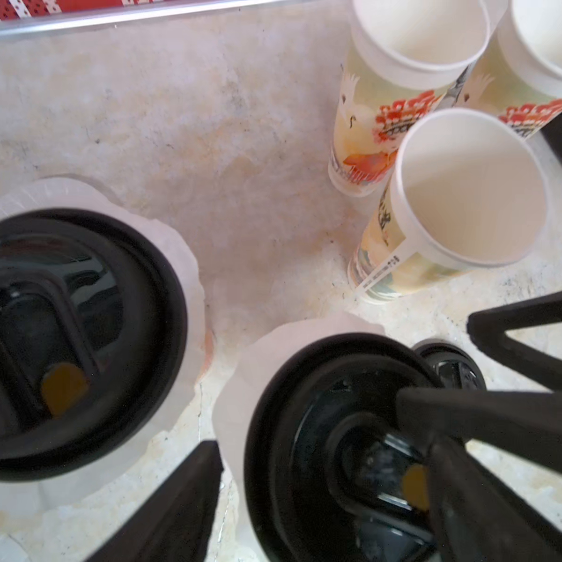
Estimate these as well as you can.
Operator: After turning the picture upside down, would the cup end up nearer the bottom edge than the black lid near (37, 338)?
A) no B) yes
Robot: B)
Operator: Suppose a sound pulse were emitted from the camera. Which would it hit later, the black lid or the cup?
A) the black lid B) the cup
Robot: B)
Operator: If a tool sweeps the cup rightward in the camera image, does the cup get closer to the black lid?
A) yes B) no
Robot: B)
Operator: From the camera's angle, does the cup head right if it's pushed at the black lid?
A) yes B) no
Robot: B)
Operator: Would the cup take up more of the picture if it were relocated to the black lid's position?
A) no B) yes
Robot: B)
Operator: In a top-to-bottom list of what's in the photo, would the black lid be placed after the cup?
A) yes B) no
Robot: A)
